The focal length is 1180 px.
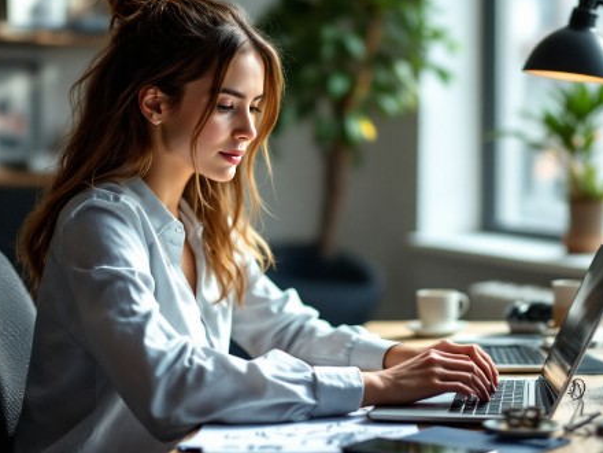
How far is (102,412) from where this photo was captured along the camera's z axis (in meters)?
1.67

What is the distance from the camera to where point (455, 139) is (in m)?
4.17

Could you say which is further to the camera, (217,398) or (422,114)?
(422,114)

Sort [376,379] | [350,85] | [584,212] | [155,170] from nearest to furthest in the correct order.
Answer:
[376,379] → [155,170] → [584,212] → [350,85]

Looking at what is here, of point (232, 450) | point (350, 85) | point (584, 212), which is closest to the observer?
point (232, 450)

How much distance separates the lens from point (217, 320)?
1957 mm

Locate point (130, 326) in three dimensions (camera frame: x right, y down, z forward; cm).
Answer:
(-22, 13, 149)

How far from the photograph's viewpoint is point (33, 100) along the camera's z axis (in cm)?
434

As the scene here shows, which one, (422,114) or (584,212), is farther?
(422,114)

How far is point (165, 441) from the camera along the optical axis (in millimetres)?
1521

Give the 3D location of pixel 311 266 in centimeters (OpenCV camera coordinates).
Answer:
(4, 15, 444)

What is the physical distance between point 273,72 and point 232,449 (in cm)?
76

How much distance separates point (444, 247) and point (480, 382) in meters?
2.32

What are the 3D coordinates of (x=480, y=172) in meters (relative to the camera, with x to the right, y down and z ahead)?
(0.64, -0.19, 4.23)

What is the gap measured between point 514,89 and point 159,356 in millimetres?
2888

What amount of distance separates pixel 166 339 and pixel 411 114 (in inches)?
109

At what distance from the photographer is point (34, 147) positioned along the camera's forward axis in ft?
14.2

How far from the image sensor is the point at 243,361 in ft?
4.97

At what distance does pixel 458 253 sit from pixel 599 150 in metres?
0.55

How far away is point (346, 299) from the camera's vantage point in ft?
12.7

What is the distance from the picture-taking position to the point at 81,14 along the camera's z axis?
416 cm

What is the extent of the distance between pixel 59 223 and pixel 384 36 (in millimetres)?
2590

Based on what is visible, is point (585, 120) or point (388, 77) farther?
point (388, 77)
